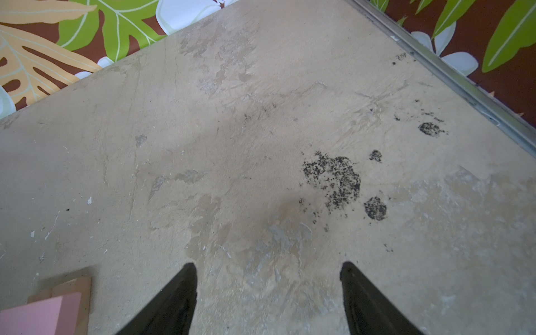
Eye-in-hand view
<question>By how much should the gripper move forward to bring its tips level with the pink block?</question>
<answer>Roughly 0.023 m</answer>
<question>Check whether the pink block lies right of the TCP. Answer yes or no.</question>
<answer>No</answer>
<question>Which one, up or down in the camera frame, makes the tool point straight at the pink block?</question>
<answer>Down</answer>
